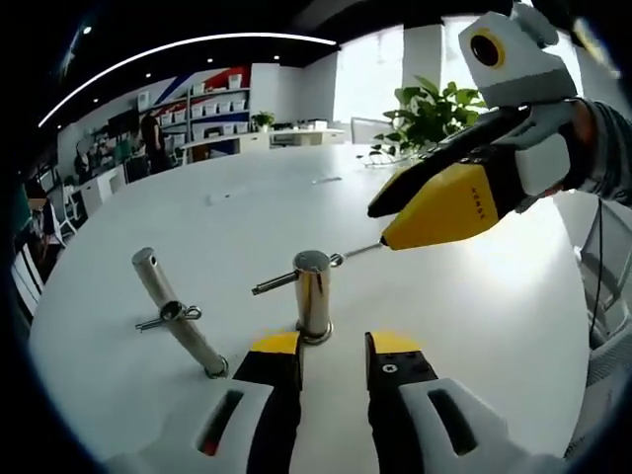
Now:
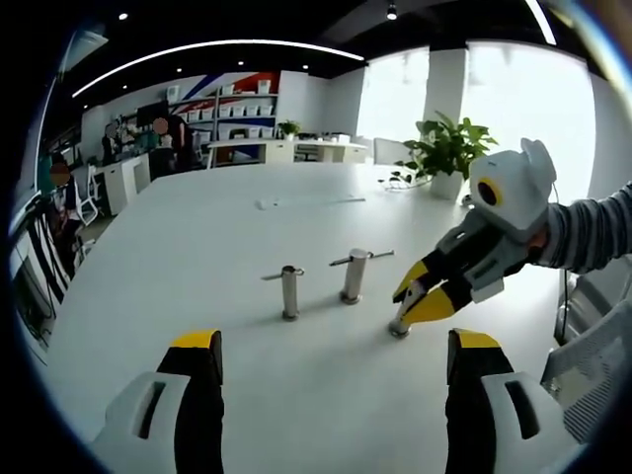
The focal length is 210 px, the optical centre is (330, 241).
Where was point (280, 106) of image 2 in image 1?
[253, 99]
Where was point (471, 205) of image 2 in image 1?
hidden
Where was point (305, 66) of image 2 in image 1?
[276, 57]
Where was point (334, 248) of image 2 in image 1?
[296, 245]
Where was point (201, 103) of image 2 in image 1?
[173, 105]
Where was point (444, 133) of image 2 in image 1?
[428, 100]
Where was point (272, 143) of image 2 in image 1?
[246, 137]
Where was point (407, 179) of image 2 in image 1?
[390, 151]
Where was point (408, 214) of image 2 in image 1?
hidden
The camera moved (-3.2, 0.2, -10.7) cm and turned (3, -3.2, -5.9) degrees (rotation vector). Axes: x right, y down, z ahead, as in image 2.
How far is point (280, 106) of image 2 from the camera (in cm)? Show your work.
Same point in image 1: (253, 99)
Lens distortion: too large to triangulate
Depth by eye: about 436.3 cm
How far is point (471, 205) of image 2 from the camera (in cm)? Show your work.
Same point in image 1: hidden, so can't triangulate
Depth by eye: about 70.5 cm
